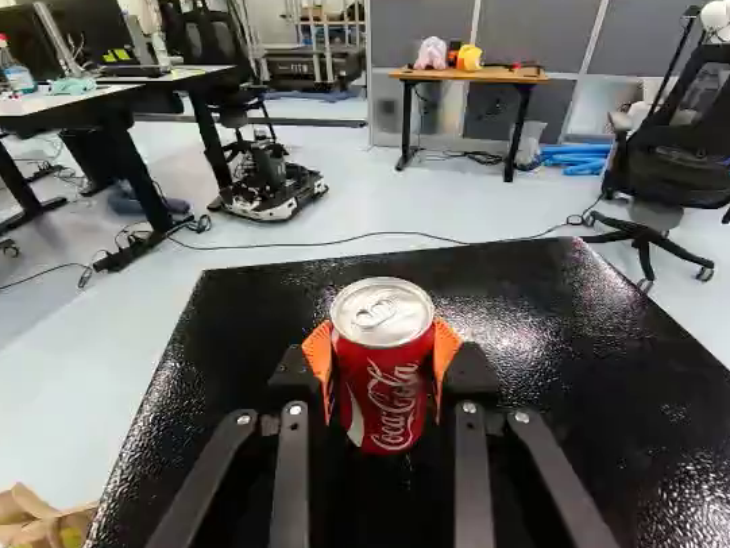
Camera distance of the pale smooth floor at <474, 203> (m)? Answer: It's 2.21 m away.
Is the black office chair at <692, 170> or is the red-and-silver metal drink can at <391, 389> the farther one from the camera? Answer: Looks like the black office chair.
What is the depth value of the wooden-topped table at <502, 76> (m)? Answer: Its depth is about 2.12 m.
